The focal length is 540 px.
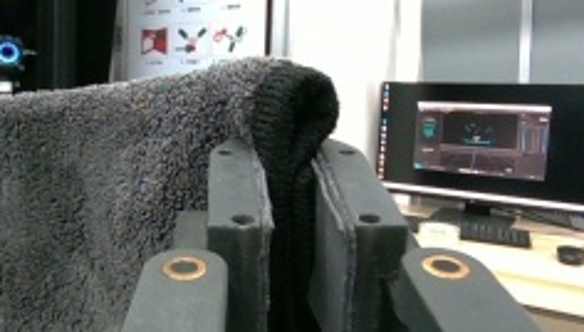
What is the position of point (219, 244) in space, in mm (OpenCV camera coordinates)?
(-11, 11, 77)

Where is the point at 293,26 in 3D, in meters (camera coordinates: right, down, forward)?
(0.000, -0.377, 1.444)

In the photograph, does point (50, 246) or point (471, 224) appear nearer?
point (50, 246)

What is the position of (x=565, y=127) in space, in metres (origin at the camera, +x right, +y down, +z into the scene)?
(0.759, -0.110, 1.591)

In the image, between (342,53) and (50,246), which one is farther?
(342,53)

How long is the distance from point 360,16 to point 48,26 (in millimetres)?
930

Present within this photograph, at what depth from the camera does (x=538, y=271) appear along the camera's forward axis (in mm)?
1320

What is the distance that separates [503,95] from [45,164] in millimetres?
1668

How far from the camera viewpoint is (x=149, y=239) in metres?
0.129

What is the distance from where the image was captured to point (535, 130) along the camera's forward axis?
5.335ft

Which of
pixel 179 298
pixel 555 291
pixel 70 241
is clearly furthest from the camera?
pixel 555 291

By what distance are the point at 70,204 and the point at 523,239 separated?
1.535 metres

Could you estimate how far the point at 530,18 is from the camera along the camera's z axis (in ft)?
5.935

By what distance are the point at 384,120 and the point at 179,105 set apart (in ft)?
5.740

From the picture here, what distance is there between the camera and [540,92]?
1.616m

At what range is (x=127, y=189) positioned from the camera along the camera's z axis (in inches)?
5.44

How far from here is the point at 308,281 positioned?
9.6 centimetres

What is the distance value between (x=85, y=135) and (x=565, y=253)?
57.33 inches

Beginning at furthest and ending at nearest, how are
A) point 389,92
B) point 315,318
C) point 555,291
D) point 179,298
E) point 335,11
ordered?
point 389,92
point 335,11
point 555,291
point 315,318
point 179,298

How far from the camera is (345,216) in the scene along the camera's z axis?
83 millimetres

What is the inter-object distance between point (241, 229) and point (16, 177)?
120 millimetres

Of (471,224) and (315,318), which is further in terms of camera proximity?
(471,224)

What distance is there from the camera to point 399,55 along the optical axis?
1992mm
